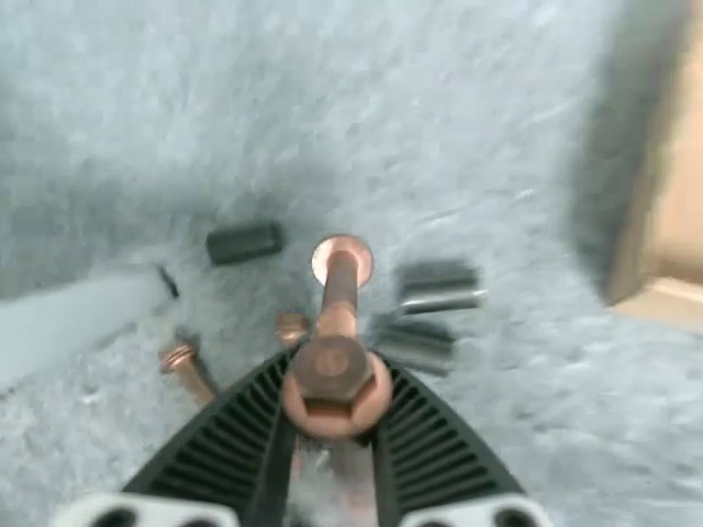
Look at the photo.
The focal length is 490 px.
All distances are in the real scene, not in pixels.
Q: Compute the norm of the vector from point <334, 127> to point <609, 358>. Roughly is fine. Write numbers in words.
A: seven inches
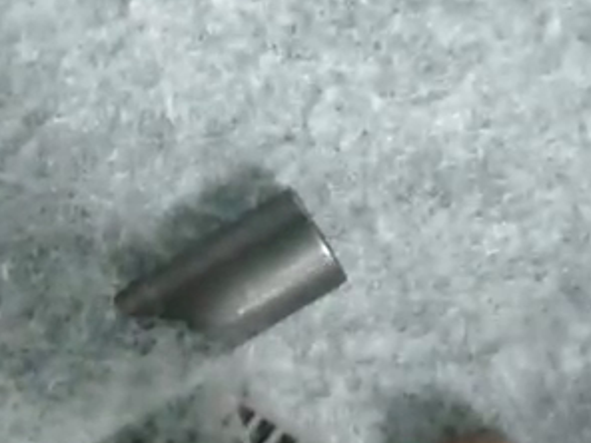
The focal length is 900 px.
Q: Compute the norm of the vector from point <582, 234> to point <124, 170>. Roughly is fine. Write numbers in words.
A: three inches
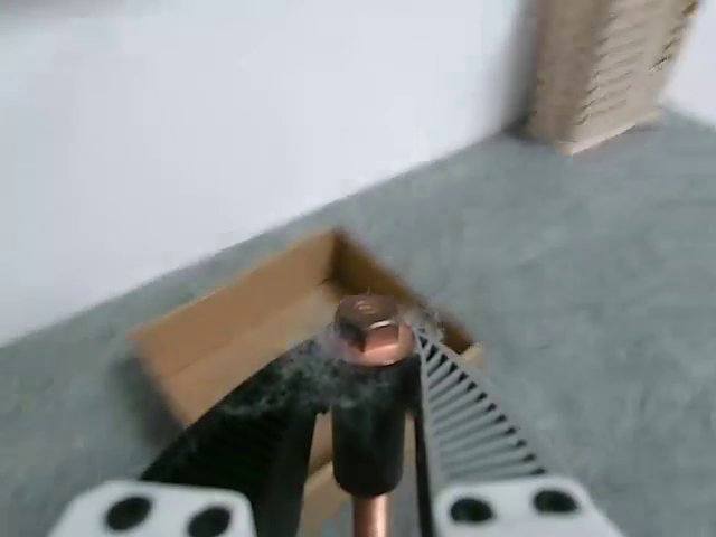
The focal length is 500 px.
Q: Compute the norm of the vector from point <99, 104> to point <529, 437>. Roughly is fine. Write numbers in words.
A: thirteen inches
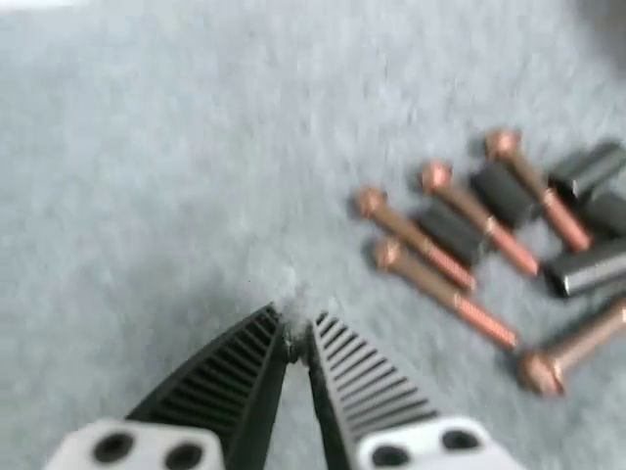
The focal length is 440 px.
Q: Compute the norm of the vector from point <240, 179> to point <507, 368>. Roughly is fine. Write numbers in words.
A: seven inches
